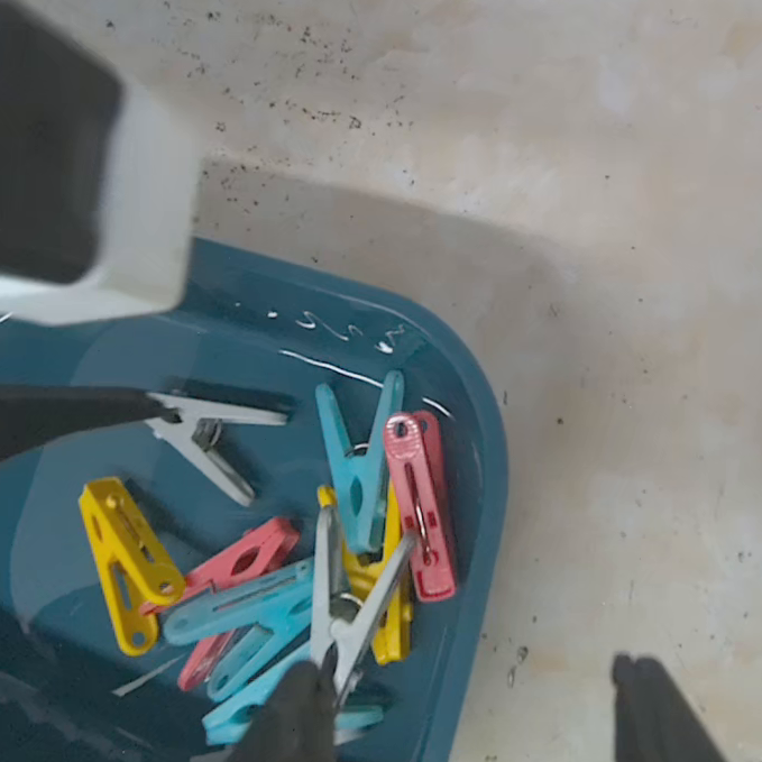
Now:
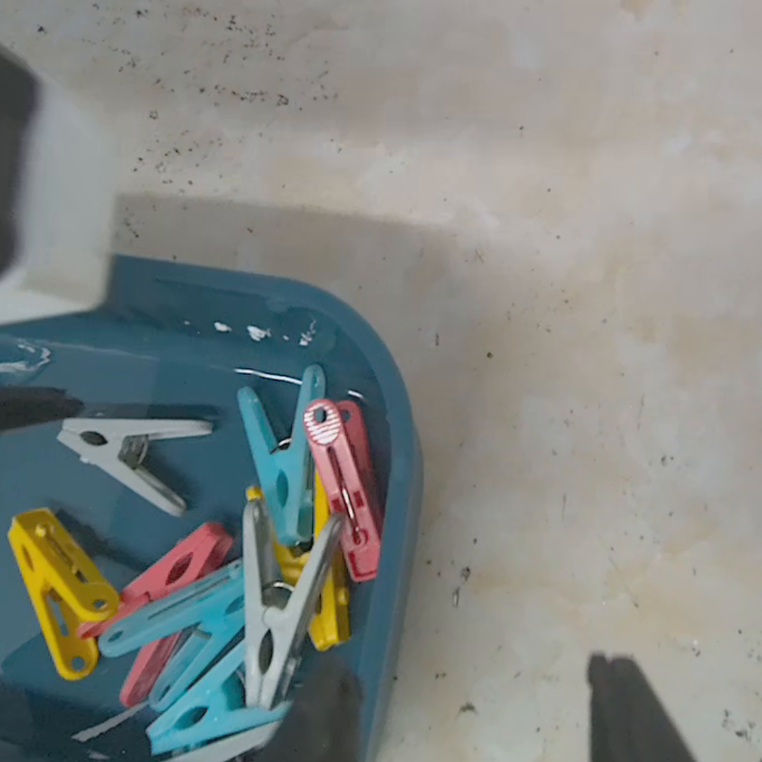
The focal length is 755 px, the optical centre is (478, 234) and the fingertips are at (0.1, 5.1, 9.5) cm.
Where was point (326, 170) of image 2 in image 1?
[396, 202]
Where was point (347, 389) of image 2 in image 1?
[428, 399]
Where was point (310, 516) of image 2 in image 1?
[382, 528]
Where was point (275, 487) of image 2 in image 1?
[349, 493]
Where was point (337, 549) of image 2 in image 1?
[406, 567]
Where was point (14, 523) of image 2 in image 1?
[85, 490]
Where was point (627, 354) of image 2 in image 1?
[708, 436]
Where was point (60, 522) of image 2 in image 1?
[129, 494]
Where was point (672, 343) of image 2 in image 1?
[757, 429]
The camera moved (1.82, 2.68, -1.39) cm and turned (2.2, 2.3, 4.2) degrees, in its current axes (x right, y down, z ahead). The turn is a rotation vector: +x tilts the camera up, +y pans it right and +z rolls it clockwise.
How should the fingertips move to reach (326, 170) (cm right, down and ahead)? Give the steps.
Same point in image 1: (396, 202)
Lens distortion: small
With the camera's turn undone = (396, 202) rotated by (-2.2, -2.3, -4.2) degrees = (364, 238)
Disparity in y = 238 - 170 = 68 px
Pixels from centre = 238 - 234 = 4 px
Depth = (focal length × move down - pixels from centre × move ahead) / disparity = (755 × 2.68 - 4 × (-1.39)) / 68 = (2023.4 - (-5.56)) / 68 = 2028.96 / 68 = 29.8 cm
Right of the camera = (x - centre x) × depth / focal length = (326 - 478) × 29.8 / 755 = -6.0 cm
Down from the camera = (y - centre y) × depth / focal length = (170 - 234) × 29.8 / 755 = -2.5 cm
Offset = (right, down, depth) - fingertips = (-6.0, -2.5, 29.8) - (0.1, 5.1, 9.5) = (-6.1, -7.6, 20.3) cm
Would the fingertips close on that exact spot? no
